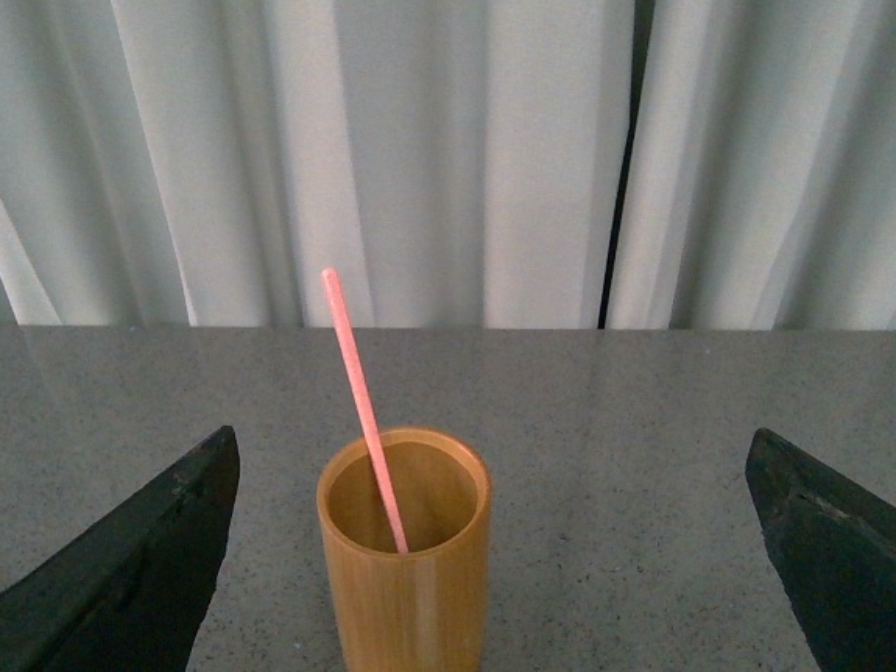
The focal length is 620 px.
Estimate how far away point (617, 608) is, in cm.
37.3
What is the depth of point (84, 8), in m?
0.548
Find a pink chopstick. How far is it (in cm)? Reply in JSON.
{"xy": [332, 289], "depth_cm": 30.5}
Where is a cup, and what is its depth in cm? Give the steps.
Pixel: (409, 610)
Edge pixels: (324, 549), (486, 549)
Size in the image = 486 - 324 = 162 px
Real size ~ 7.3 cm
Distance = focal length * real size / size in the image = 620 * 7.3 / 162 = 27.9 cm
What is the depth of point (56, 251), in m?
0.623
